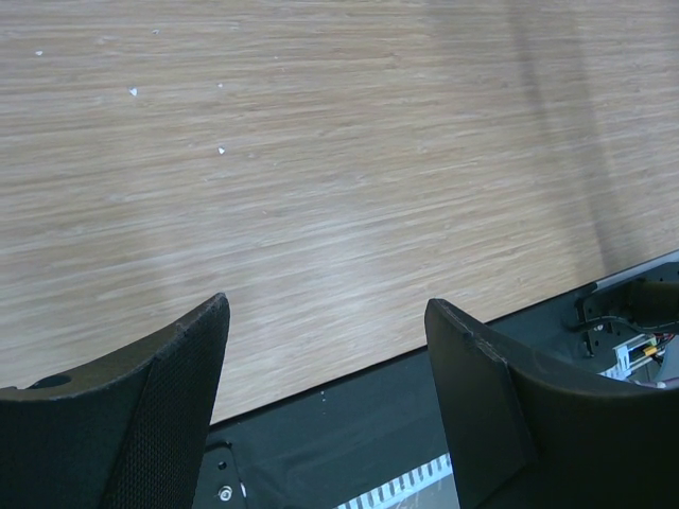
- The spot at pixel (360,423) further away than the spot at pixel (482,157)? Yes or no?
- No.
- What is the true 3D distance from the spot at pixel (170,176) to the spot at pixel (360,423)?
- 266 millimeters.
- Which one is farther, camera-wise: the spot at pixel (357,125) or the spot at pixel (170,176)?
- The spot at pixel (357,125).
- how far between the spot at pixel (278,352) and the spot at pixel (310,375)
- 36 millimeters.
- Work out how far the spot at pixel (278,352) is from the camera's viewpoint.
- 351 millimeters.
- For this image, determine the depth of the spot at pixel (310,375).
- 362 millimeters.
